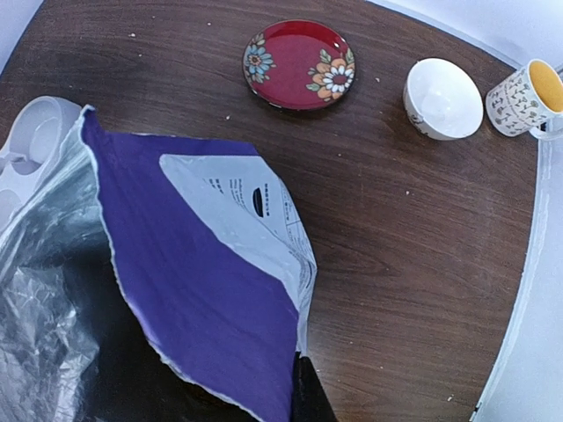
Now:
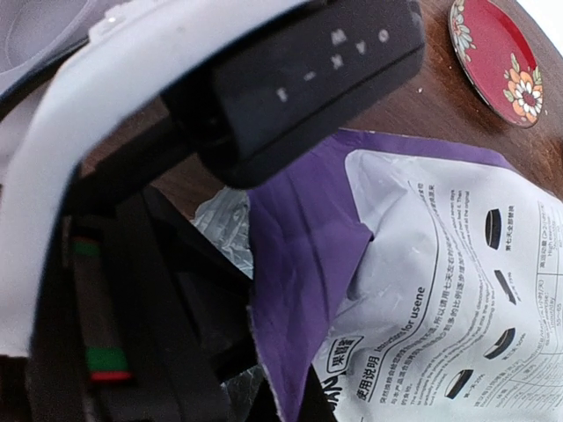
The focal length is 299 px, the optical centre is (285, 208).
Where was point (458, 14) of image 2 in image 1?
[258, 48]
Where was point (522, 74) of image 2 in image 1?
[334, 61]
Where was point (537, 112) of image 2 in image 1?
[345, 88]
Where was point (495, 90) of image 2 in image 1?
[296, 89]
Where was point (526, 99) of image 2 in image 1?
[336, 81]
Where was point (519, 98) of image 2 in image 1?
[327, 84]
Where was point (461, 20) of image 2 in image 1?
[262, 51]
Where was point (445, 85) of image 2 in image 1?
[249, 106]
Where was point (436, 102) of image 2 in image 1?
[241, 120]
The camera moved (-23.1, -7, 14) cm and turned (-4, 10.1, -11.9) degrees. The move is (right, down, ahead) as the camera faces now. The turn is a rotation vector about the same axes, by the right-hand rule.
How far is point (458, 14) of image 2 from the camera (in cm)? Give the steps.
Same point in image 1: (258, 48)
Lens distortion: too large to triangulate
Depth ≈ 22.5 cm
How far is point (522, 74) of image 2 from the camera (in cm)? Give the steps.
Same point in image 1: (334, 61)
Lens distortion: too large to triangulate
Depth ≈ 24.7 cm
